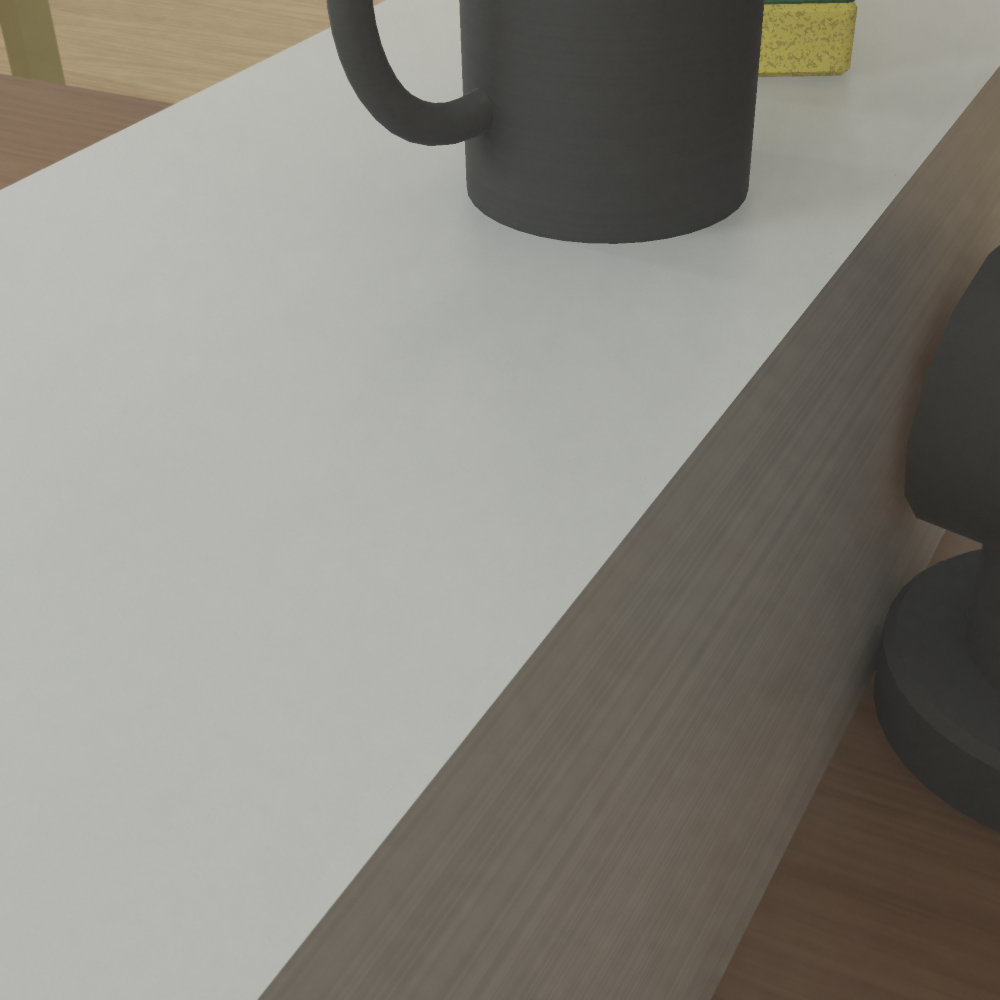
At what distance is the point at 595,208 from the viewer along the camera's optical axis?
0.331m

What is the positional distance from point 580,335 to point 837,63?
17.7 cm

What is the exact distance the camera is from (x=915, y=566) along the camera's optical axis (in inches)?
22.31

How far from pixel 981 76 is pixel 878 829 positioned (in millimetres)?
249

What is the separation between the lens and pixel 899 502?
1.603 feet

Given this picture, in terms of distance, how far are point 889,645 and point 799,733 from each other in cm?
8.8

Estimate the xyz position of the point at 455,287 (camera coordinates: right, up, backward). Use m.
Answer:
(-0.010, 0.048, -0.320)

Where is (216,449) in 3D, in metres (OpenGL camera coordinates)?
(-0.054, 0.010, -0.268)

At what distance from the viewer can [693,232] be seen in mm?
340

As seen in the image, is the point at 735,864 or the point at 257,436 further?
the point at 735,864

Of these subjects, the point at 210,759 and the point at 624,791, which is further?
the point at 624,791

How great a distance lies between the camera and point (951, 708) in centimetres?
48.1

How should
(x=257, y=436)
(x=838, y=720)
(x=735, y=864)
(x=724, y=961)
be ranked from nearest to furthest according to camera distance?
(x=257, y=436) → (x=735, y=864) → (x=724, y=961) → (x=838, y=720)

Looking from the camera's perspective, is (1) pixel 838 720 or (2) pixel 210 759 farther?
(1) pixel 838 720

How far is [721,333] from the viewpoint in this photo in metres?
0.299

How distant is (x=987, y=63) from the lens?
43.3 centimetres

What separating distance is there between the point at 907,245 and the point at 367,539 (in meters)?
0.208

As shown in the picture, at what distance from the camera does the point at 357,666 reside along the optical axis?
21.7 centimetres

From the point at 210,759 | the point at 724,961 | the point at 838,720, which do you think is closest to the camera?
the point at 210,759

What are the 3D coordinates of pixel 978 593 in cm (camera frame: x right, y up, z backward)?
(16.7, -3.3, -49.2)

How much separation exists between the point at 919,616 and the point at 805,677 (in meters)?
0.116

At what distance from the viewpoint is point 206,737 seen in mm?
206

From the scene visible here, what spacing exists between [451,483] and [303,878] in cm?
9.1
